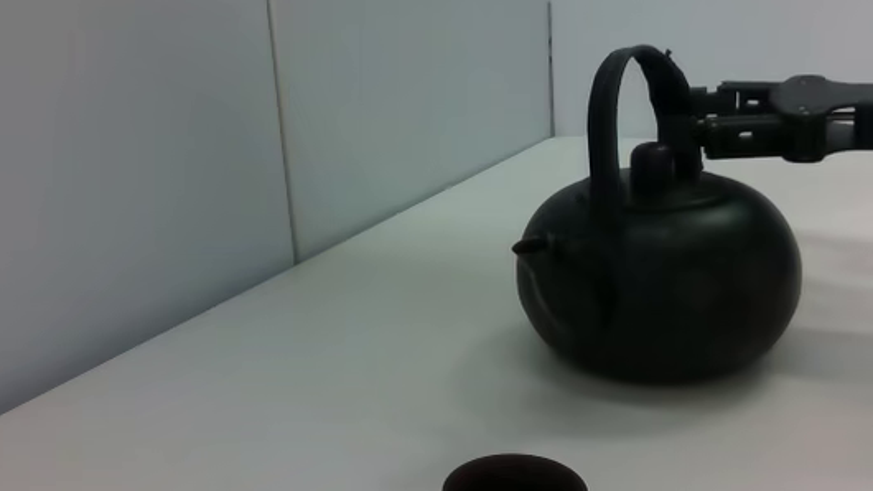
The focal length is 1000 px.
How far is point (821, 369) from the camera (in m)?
0.483
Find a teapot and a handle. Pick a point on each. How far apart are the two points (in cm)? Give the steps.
Teapot: pixel (659, 272), depth ≈ 45.4 cm
Handle: pixel (613, 99), depth ≈ 46.6 cm
Offset in the image plane ≈ 8.1 cm
Depth offset = 46.6 - 45.4 = 1.2 cm
Straight-line distance = √(offset in the image plane² + depth offset²) = √(8.1² + 1.2²) = 8.2 cm
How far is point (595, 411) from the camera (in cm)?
46.6
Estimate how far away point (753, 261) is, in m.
0.460
